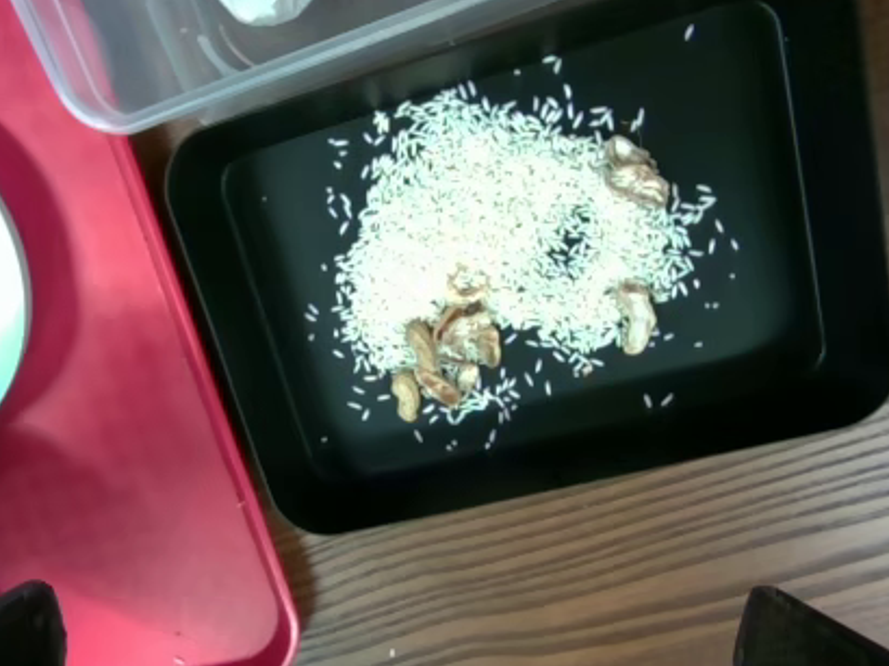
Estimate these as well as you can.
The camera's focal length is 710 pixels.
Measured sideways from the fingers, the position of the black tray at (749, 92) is 144 mm to the right.
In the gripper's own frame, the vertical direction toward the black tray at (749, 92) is up.
